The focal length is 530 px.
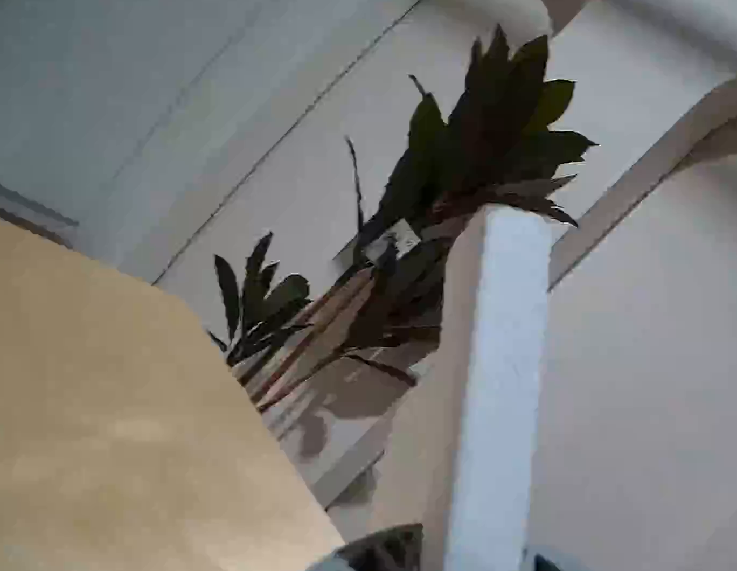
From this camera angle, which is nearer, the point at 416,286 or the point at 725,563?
the point at 725,563

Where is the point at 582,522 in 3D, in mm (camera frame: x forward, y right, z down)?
(1206, 540, 599)

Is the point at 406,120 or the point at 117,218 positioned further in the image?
the point at 117,218

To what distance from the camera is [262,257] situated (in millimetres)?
1399

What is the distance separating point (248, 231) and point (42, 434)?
1887mm

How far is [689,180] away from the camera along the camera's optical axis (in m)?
1.41

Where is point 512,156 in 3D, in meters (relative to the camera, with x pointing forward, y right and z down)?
(1.207, 0.320, -0.301)

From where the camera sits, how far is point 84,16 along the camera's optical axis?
1959 mm

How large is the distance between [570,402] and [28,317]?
4.143ft

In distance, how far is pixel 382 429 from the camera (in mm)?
1431

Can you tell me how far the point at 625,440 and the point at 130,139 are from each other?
7.553 ft

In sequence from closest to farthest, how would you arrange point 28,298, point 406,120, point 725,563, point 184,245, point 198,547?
1. point 198,547
2. point 28,298
3. point 725,563
4. point 406,120
5. point 184,245

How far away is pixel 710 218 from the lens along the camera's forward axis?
4.402ft

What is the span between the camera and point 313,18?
2159 mm

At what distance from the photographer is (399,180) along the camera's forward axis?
4.182 feet

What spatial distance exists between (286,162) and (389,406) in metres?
1.21

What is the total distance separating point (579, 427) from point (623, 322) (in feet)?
1.04

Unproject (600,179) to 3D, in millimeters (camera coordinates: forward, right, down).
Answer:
(1336, 594, -291)

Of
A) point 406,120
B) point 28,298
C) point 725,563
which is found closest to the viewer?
point 28,298

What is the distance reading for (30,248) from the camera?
502 mm

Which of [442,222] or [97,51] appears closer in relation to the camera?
[442,222]

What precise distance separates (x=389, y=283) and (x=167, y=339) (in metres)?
0.82

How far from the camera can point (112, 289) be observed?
1.831ft
